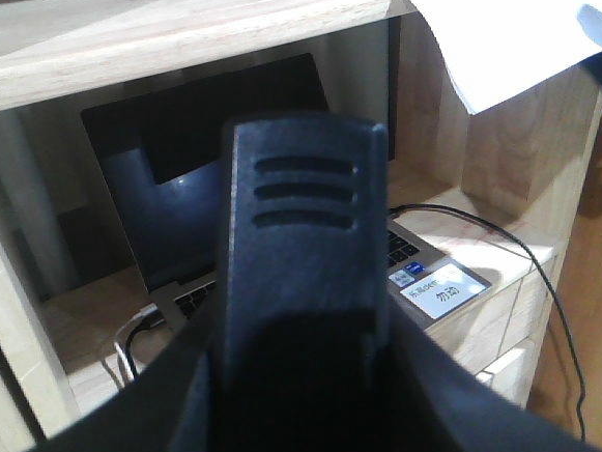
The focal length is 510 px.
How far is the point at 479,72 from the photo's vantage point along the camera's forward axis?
0.322 m

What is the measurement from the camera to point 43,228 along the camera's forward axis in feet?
2.042

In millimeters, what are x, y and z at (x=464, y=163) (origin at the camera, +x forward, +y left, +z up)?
(732, -235, 90)

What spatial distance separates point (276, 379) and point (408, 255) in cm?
55.3

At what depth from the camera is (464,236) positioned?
658 mm

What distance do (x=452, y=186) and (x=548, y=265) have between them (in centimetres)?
18.3

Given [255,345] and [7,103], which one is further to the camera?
[7,103]

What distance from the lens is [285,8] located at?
0.963 feet

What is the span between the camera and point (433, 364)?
8.1 centimetres

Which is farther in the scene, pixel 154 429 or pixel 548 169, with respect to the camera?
pixel 548 169

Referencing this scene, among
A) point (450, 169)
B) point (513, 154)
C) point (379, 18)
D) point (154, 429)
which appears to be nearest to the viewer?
point (154, 429)

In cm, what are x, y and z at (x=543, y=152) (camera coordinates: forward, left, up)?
(61.3, -29.0, 8.8)

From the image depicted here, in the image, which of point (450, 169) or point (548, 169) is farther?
point (450, 169)

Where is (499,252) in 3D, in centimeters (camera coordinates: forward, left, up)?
(63.1, -24.3, -3.2)

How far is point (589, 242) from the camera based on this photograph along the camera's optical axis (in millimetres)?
707

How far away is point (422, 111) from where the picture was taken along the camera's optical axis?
76.7cm

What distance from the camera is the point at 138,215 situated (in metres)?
0.566

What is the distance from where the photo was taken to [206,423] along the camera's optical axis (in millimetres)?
69

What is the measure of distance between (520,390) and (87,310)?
0.625 meters

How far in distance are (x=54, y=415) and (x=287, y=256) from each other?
0.940ft

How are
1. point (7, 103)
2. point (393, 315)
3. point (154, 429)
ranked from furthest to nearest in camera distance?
point (7, 103) > point (393, 315) > point (154, 429)
